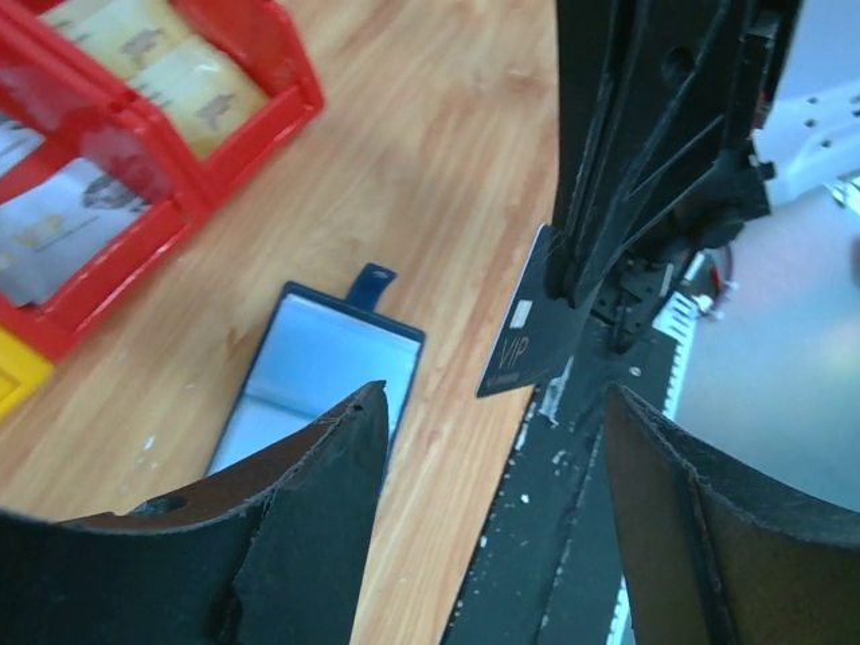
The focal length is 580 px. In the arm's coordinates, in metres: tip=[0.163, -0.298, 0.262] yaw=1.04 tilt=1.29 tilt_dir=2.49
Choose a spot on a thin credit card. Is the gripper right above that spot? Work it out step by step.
Thin credit card: pixel (538, 336)
Where the gripper would land: (332, 488)
Gap right in the image ≈ 0.029 m
Gap up in the image ≈ 0.031 m
Image right, in the arm's axes = (cos(yaw), sin(yaw)) = (cos(1.04), sin(1.04)) = (0.506, 0.862)
Image up, in the arm's axes = (-sin(yaw), cos(yaw)) = (-0.862, 0.506)
Move = gap right · image right + gap up · image up = 0.029 · (0.506, 0.862) + 0.031 · (-0.862, 0.506) = (-0.012, 0.041) m
Target = tip + move = (0.163, -0.298) + (-0.012, 0.041) = (0.151, -0.257) m
Distance to move = √((-0.012)² + 0.041²) = 0.043 m
Lined up (within 0.02 m)? 0.043 ≥ 0.02, so no
